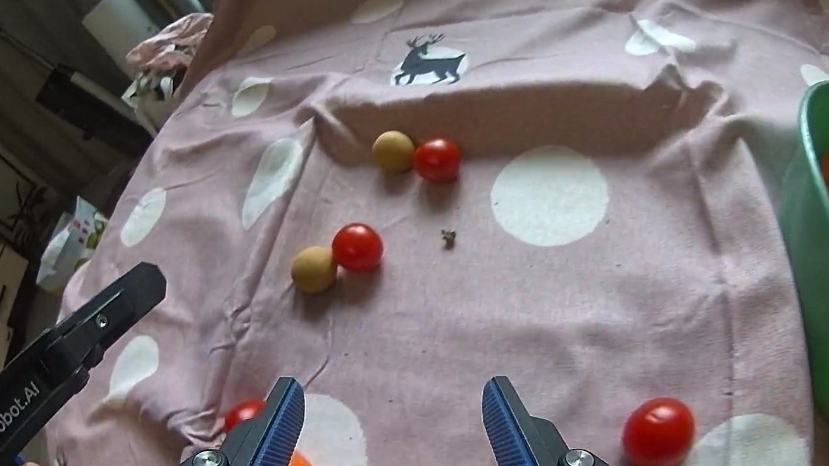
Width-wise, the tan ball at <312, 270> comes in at 26 millimetres.
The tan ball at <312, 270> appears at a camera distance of 211 millimetres.
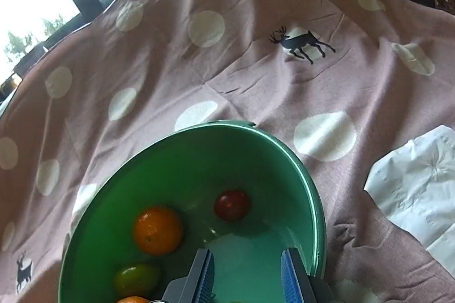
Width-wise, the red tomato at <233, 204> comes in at 30 millimetres.
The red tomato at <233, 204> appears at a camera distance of 225 millimetres.
